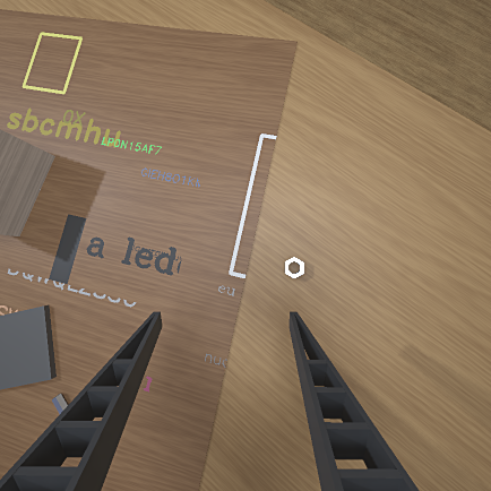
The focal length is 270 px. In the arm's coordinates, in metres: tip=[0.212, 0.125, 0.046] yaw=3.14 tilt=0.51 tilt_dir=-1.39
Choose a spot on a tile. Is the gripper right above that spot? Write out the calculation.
Tile: pixel (18, 349)
Going straight down, the gripper lands at: (241, 300)
Gap right in the image ≈ -0.168 m
Gap up in the image ≈ -0.037 m
Image right, in the arm's axes = (cos(yaw), sin(yaw)) = (cos(3.14), sin(3.14)) = (-1.000, 0.002)
Image up, in the arm's axes = (-sin(yaw), cos(yaw)) = (-0.002, -1.000)
Move = gap right × image right + gap up × image up = -0.168 × (-1.000, 0.002) + (-0.037) × (-0.002, -1.000) = (0.168, 0.037) m
Target = tip + move = (0.212, 0.125) + (0.168, 0.037) = (0.380, 0.162) m
Distance to move = √(0.168² + 0.037²) = 0.172 m
Lined up (within 0.02 m)? 0.172 ≥ 0.02, so no
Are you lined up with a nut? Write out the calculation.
Nut: pixel (300, 264)
Going straight down, the gripper lands at: (241, 300)
Gap right in the image ≈ 0.041 m
Gap up in the image ≈ 0.026 m
Image right, in the arm's axes = (cos(yaw), sin(yaw)) = (cos(3.14), sin(3.14)) = (-1.000, 0.002)
Image up, in the arm's axes = (-sin(yaw), cos(yaw)) = (-0.002, -1.000)
Move = gap right × image right + gap up × image up = 0.041 × (-1.000, 0.002) + 0.026 × (-0.002, -1.000) = (-0.041, -0.026) m
Target = tip + move = (0.212, 0.125) + (-0.041, -0.026) = (0.171, 0.099) m
Distance to move = √((-0.041)² + (-0.026)²) = 0.049 m
Lined up (within 0.02 m)? 0.049 ≥ 0.02, so no
